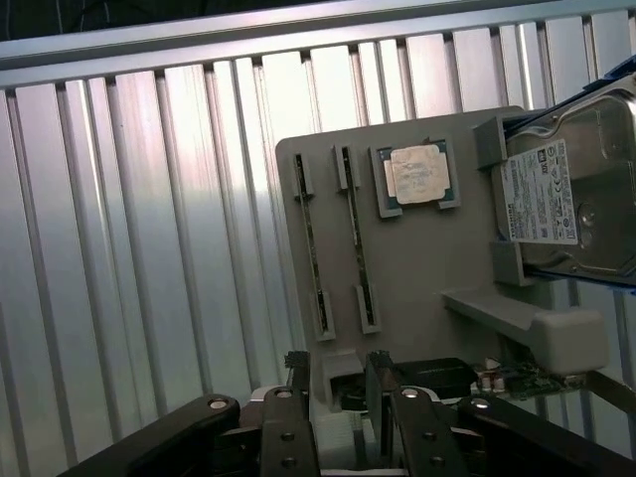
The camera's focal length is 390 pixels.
Depth estimate for point (137,223), please. About 0.318 m from the camera.
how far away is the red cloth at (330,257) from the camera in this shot I'd need a view that shows the red cloth, and this one doesn't.
